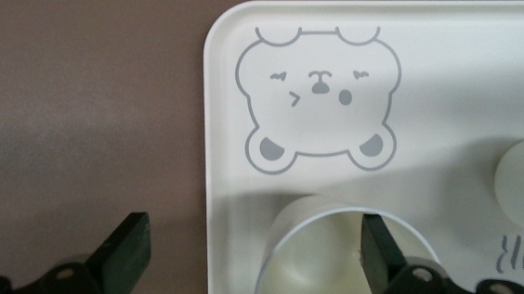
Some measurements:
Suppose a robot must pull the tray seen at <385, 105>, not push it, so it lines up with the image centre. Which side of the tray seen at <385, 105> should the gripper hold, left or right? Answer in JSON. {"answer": "left"}
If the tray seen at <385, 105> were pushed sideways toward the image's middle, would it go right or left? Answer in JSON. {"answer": "left"}
